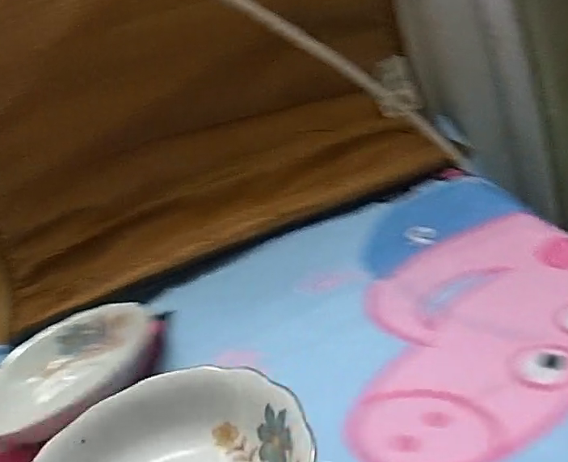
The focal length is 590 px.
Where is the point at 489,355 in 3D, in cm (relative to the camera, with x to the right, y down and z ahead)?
(7.8, 4.6, 21.7)

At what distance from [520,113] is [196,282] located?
316 millimetres

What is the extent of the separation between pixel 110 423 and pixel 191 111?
339 millimetres

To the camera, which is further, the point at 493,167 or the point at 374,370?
the point at 493,167

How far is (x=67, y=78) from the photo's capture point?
1.478 ft

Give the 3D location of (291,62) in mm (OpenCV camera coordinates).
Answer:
(6, -141, 491)

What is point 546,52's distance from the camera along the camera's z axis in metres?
0.442

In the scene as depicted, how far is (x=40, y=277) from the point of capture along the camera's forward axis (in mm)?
486

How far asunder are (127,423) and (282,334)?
0.114 m

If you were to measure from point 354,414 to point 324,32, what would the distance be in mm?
362

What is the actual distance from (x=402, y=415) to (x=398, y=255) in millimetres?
127

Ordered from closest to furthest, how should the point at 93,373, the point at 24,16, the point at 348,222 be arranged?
1. the point at 93,373
2. the point at 348,222
3. the point at 24,16

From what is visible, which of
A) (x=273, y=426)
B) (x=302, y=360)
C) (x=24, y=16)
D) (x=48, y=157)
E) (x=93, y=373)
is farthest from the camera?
(x=48, y=157)

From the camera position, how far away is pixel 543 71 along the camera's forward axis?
1.504 feet

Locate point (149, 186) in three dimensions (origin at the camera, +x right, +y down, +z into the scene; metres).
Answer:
(-0.110, -0.038, 0.491)

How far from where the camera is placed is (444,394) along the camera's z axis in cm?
20.8

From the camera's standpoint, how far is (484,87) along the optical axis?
510 mm

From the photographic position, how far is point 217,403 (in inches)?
7.16

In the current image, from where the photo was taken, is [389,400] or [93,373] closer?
[389,400]

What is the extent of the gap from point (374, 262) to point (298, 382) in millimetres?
97

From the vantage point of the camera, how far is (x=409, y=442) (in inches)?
7.55

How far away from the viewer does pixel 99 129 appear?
1.541 feet

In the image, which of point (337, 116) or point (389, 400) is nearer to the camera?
point (389, 400)
